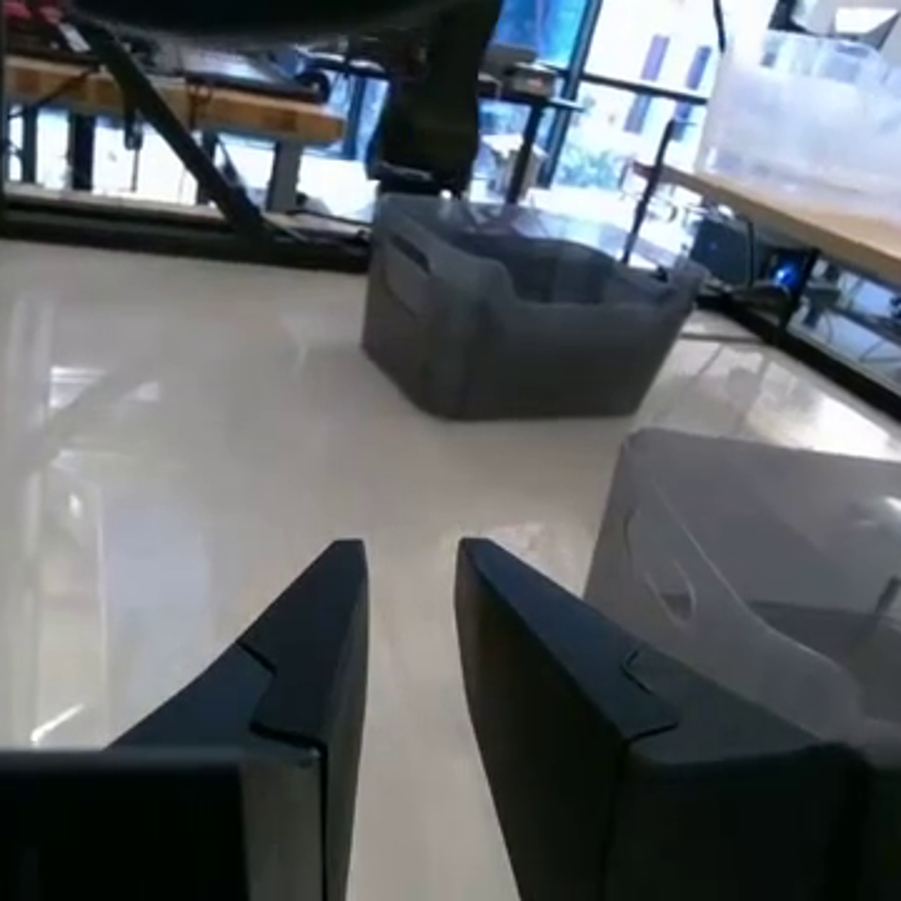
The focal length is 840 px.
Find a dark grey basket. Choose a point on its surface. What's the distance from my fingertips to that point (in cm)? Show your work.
Where the fingertips would meet: at (451, 600), depth ~ 10.9 cm
Dark grey basket: at (521, 316), depth ~ 46.9 cm
Forward = object depth - fingertip depth = 46.9 - 10.9 = 36.0 cm
Right of the fingertips ~ 7.5 cm
Down from the fingertips ~ -9.8 cm
Straight-line distance = sqrt(forward**2 + right**2 + down**2) = sqrt(36.0**2 + 7.5**2 + (-9.8)**2) = 38.1 cm
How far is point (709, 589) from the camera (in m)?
0.274
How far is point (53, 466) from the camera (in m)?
0.380
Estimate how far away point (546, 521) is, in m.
0.421
